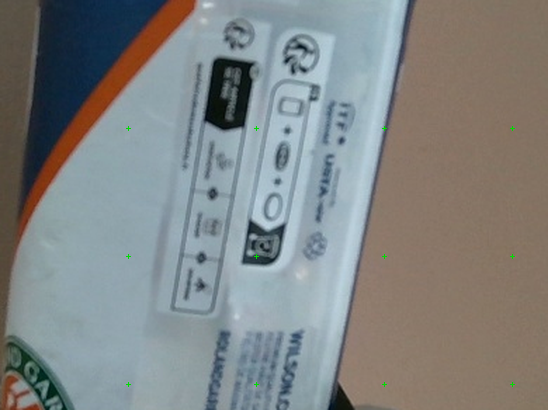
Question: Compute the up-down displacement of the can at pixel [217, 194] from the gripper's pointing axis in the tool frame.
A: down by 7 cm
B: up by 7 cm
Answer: B

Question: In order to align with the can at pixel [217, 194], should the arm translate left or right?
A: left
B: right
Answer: B

